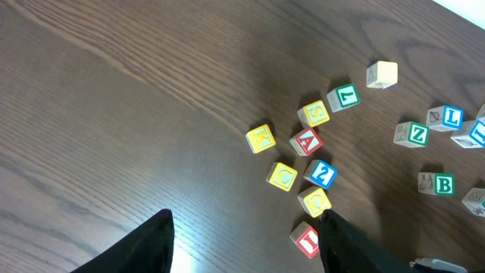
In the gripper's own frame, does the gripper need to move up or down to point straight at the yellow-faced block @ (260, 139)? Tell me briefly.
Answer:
You'd move down.
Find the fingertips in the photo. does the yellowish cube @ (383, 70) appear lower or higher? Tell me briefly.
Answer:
In the photo, the yellowish cube @ (383, 70) appears higher than the fingertips.
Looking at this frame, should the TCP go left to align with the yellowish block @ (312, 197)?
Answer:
no
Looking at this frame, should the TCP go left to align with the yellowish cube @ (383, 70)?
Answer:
no
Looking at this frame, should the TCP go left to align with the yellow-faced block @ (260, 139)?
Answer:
no
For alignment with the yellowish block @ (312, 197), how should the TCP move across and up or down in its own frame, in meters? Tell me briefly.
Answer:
Go 0.091 m to the right and 0.144 m down.
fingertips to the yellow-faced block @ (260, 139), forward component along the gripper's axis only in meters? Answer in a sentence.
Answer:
The fingertips would draw even with the yellow-faced block @ (260, 139) after a forward move of 0.223 m.
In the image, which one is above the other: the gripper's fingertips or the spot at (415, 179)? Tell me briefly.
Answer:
The spot at (415, 179) appears above the gripper's fingertips in the image.
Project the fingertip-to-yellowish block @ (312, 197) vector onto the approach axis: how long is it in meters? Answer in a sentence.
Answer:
Along where the gripper points, the separation between its tips and the yellowish block @ (312, 197) is 0.187 m.
